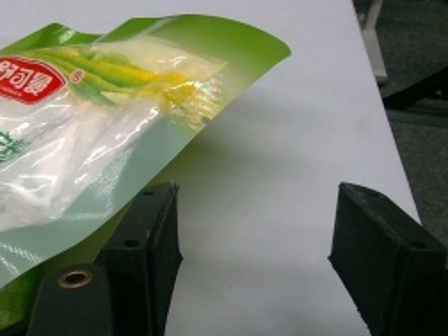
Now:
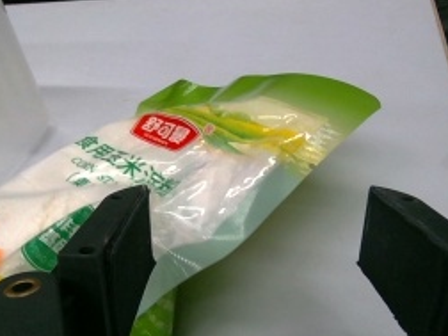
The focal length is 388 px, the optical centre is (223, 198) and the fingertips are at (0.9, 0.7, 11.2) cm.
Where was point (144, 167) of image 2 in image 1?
out of view
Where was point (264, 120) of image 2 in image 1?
[146, 62]
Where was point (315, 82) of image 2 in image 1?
[216, 24]
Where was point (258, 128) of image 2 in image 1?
[139, 74]
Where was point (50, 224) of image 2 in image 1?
out of view
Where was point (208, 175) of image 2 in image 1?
[68, 132]
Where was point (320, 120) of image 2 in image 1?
[218, 63]
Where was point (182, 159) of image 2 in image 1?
[37, 114]
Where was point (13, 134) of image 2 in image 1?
out of view
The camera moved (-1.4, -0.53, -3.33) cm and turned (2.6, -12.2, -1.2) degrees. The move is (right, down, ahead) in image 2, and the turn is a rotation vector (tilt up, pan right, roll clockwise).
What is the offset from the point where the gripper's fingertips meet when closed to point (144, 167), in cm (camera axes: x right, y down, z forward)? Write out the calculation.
Same point in image 1: out of view, so can't triangulate
Estimated depth ≈ 17.0 cm
Right of the camera = (x − centre x) × depth ÷ focal length = (144 − 223) × 17.0 ÷ 388 = -3.5 cm
Down from the camera = (y − centre y) × depth ÷ focal length = (167 − 198) × 17.0 ÷ 388 = -1.4 cm
Offset = (right, down, depth) − fingertips = (-3.5, -1.4, 17.0) − (0.9, 0.7, 11.2) = (-4.4, -2.1, 5.8) cm
Is that point where the fingertips would close? no
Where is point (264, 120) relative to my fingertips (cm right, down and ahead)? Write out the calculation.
Same point in image 1: (146, 62)
Lens distortion: small
Without the rotation = (146, 62) rotated by (-2.6, 12.2, 1.2) degrees = (233, 83)
Shift in y = 83 − 120 = -37 px
Pixels from centre = 83 − 198 = -115 px
Depth = (focal length × move down − pixels from centre × move ahead) ÷ shift = (388 × (-0.53) − (-115) × (-3.33)) ÷ (-37) = (-205.64 − 382.95) ÷ (-37) = -588.59 ÷ (-37) = 15.9 cm
Right of the camera = (x − centre x) × depth ÷ focal length = (264 − 223) × 15.9 ÷ 388 = 1.7 cm
Down from the camera = (y − centre y) × depth ÷ focal length = (120 − 198) × 15.9 ÷ 388 = -3.2 cm
Offset = (right, down, depth) − fingertips = (1.7, -3.2, 15.9) − (0.9, 0.7, 11.2) = (0.8, -3.9, 4.7) cm
Is that point where the fingertips would close? no
